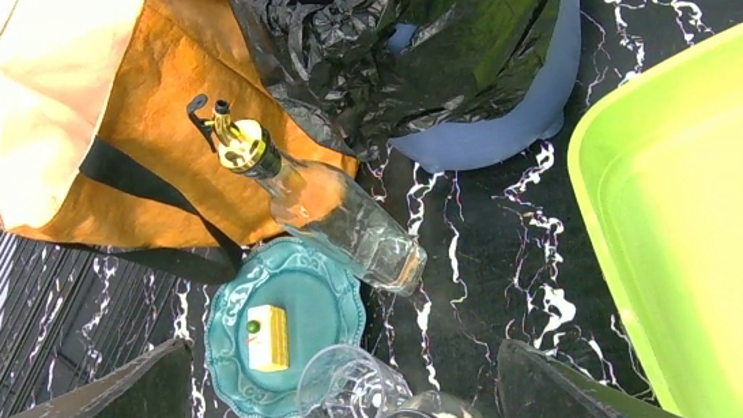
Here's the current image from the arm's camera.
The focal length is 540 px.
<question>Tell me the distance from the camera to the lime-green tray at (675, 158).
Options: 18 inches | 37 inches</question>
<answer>18 inches</answer>
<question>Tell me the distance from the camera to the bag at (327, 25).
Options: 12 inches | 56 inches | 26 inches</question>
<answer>12 inches</answer>
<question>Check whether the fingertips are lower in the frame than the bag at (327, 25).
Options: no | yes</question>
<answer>yes</answer>
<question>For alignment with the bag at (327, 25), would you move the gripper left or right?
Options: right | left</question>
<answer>left</answer>
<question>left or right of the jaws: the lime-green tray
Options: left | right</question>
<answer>right</answer>
